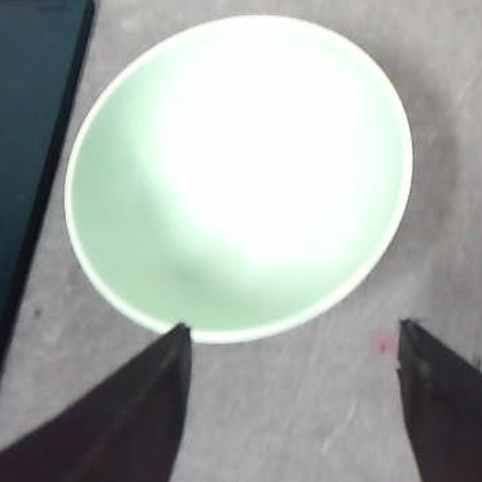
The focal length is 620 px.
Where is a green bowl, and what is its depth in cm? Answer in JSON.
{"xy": [239, 173], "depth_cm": 30.4}
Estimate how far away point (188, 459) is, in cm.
25.4
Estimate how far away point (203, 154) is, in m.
0.310
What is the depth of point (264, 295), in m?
0.260
